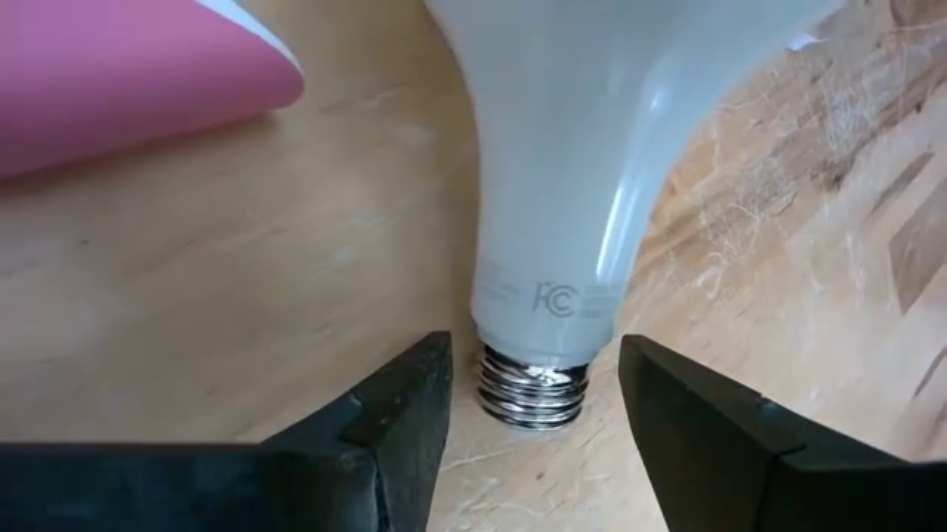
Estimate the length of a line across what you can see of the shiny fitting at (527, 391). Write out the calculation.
Physical span ≈ 2.3 cm
Edges: (479, 382), (580, 402)
Span in the image = sqrt((580 - 479)^2 + (402 - 382)^2) = 103 px
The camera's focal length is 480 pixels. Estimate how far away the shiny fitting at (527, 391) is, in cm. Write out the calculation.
Depth = focal length * physical span / span in the image = 480 * 2.3 / 103 = 10.7 cm
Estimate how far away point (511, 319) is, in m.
0.10
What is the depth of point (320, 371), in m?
0.10
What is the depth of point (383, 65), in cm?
10.4
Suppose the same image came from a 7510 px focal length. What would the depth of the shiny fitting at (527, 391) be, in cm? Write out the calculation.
Depth = focal length * physical span / span in the image = 7510 * 2.3 / 103 = 167.7 cm
